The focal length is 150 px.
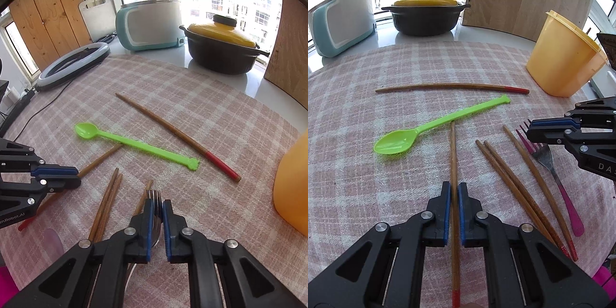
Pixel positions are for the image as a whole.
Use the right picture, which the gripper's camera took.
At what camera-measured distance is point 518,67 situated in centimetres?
23.4

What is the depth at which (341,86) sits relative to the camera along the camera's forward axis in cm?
14.4

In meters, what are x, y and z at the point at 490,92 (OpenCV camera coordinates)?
(0.040, -0.084, 0.185)

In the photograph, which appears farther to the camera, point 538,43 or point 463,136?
point 538,43

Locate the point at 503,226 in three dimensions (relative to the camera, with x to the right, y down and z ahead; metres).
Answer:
(0.025, 0.042, 0.076)

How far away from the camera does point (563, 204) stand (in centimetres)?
14.6

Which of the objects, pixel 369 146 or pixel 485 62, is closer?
pixel 369 146

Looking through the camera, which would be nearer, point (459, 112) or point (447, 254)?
point (447, 254)

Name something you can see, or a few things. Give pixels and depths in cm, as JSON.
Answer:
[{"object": "thin brown wooden chopstick", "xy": [453, 151], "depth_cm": 14.1}]

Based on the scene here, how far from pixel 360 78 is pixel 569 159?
331mm

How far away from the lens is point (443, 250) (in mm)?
107

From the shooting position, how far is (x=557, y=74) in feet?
0.583

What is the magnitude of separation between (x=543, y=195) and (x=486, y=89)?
6.03 inches

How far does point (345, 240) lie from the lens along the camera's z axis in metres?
0.086

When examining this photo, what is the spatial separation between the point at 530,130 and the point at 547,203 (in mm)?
87

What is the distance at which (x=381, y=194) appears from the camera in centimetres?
11.3

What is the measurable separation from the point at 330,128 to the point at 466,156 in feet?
0.548

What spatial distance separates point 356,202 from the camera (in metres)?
0.104
